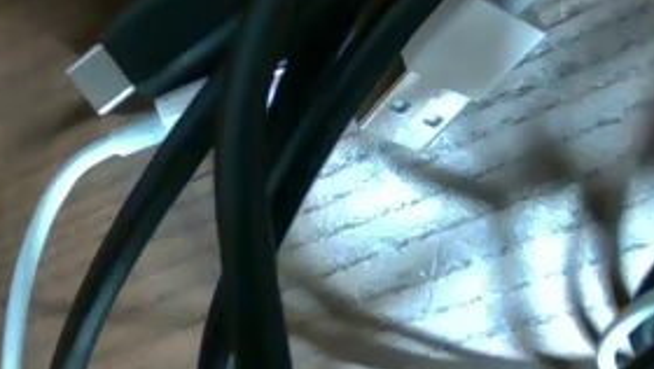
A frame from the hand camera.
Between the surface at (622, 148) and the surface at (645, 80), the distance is 1.1 centimetres.
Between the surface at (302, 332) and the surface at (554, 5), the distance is 6.9 centimetres.
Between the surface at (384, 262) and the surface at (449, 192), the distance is 1.7 centimetres.
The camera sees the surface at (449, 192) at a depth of 12.4 centimetres.
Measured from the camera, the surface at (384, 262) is 13.0 centimetres away.
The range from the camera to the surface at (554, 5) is 11.0 centimetres.
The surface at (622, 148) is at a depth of 12.2 centimetres.
